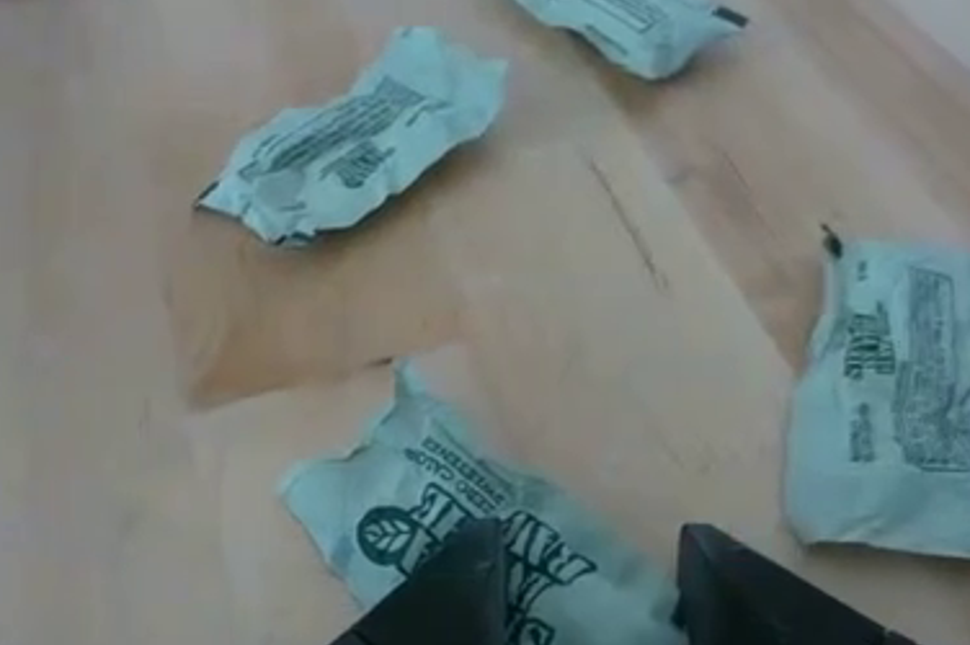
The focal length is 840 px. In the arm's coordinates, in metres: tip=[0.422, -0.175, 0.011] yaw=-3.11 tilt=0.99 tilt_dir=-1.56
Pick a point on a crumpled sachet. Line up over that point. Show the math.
Crumpled sachet: at (566, 641)
Where the gripper would land: (592, 561)
Offset right in the image ≈ -0.003 m
Offset up in the image ≈ -0.010 m
Image right, in the arm's axes = (cos(yaw), sin(yaw)) = (cos(-3.11), sin(-3.11)) = (-1.000, -0.032)
Image up, in the arm's axes = (-sin(yaw), cos(yaw)) = (0.032, -1.000)
Move = offset right × image right + offset up × image up = -0.003 × (-1.000, -0.032) + (-0.010) × (0.032, -1.000) = (0.003, 0.010) m
New position = tip + move = (0.422, -0.175) + (0.003, 0.010) = (0.425, -0.165) m
Distance to move = √(0.003² + 0.010²) = 0.010 m
Lined up already (within 0.02 m)? 0.010 < 0.02, so yes
